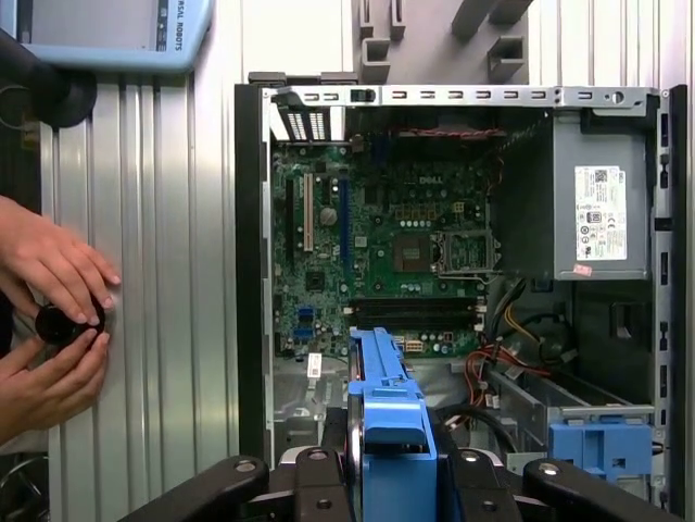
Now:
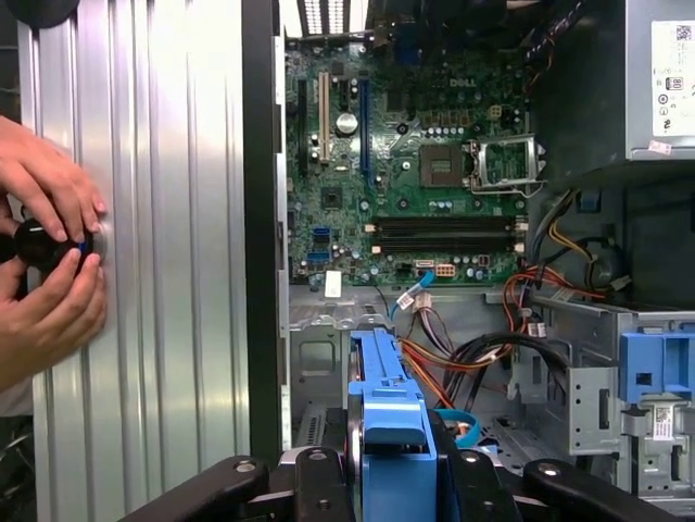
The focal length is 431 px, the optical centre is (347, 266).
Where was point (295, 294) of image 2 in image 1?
[282, 362]
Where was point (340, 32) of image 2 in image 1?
[322, 139]
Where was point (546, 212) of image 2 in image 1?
[504, 294]
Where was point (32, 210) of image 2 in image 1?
[52, 300]
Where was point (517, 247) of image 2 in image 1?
[477, 327]
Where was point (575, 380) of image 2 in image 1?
[511, 463]
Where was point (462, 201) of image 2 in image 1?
[429, 284]
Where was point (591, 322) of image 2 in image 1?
[529, 410]
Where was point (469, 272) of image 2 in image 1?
[436, 347]
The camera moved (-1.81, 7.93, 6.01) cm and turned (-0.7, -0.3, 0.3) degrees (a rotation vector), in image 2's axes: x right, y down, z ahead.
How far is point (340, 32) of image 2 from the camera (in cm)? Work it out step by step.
Match in image 1: (322, 139)
Lens distortion: small
With the camera's turn undone = (322, 139) rotated by (0.7, 0.3, -0.3) degrees = (323, 133)
Shift in y = 133 - 32 = 101 px
Pixels from centre = 133 - 266 = -133 px
Depth = (focal length × move down - pixels from centre × move ahead) / shift = (431 × 7.93 - (-133) × 6.01) / 101 = (3417.83 - (-799.33)) / 101 = 4217.16 / 101 = 41.8 cm
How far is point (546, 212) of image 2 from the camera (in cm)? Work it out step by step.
Match in image 1: (504, 294)
Lens distortion: small
With the camera's turn undone = (504, 294) rotated by (0.7, 0.3, -0.3) degrees = (507, 288)
Shift in y = 288 - 212 = 76 px
Pixels from centre = 288 - 266 = 22 px
Depth = (focal length × move down - pixels from centre × move ahead) / shift = (431 × 7.93 - 22 × 6.01) / 76 = (3417.83 - 132.22) / 76 = 3285.61 / 76 = 43.2 cm
